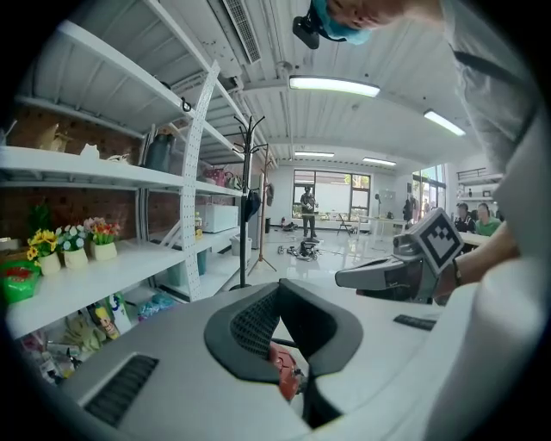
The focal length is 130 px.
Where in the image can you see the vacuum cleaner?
(283, 366)

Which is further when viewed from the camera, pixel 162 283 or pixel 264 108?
pixel 264 108

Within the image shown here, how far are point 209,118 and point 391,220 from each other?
4.132 m

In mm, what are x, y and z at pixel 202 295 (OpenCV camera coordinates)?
(-578, 586, 849)

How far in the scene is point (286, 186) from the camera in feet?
15.991

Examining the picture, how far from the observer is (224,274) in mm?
1222

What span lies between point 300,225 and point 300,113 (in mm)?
3723

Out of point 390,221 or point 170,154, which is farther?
point 390,221

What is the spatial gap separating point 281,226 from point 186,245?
4.420m

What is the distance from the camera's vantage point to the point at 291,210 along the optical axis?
494.1 centimetres

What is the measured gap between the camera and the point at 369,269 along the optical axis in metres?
0.155

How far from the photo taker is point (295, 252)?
2.326 meters

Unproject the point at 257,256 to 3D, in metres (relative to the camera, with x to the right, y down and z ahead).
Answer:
(-0.334, 0.622, 2.219)

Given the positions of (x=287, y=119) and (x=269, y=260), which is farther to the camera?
(x=287, y=119)

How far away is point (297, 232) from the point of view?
4470mm

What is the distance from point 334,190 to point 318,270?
156.60 inches

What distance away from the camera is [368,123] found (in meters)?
2.107

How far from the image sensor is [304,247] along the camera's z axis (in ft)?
7.752
